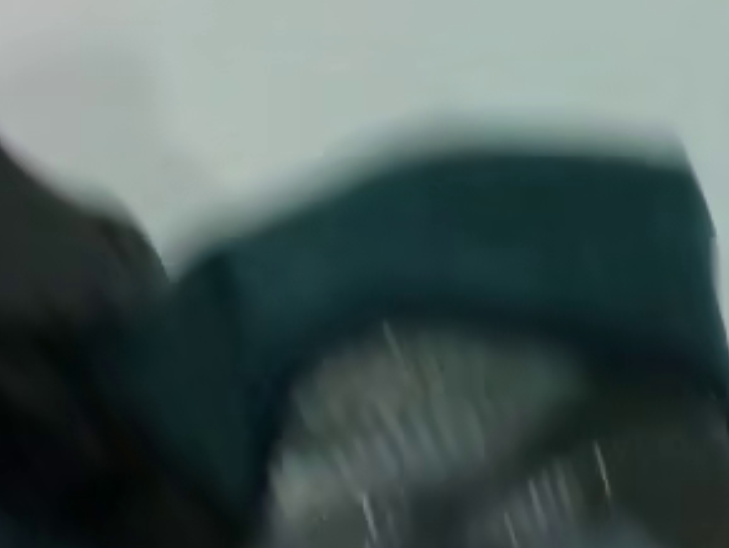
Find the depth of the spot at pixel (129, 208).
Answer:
595 mm
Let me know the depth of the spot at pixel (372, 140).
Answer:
605 mm
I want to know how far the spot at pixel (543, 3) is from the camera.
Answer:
639 mm
